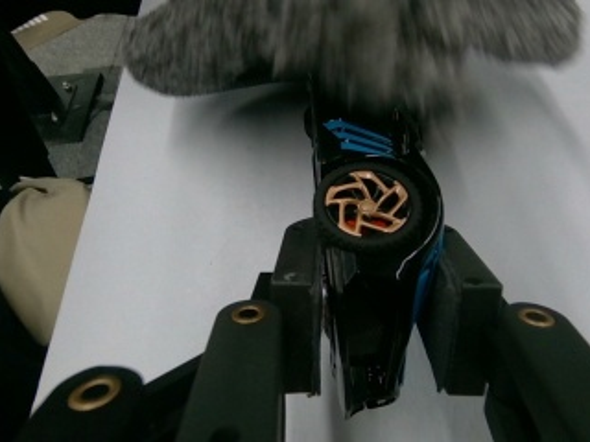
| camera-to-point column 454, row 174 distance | 0.16 m. |
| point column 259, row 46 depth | 0.14 m. |
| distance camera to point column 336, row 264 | 0.07 m. |
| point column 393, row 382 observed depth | 0.08 m. |
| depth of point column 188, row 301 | 0.14 m. |
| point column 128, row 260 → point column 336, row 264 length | 0.11 m. |
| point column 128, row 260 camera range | 0.16 m. |
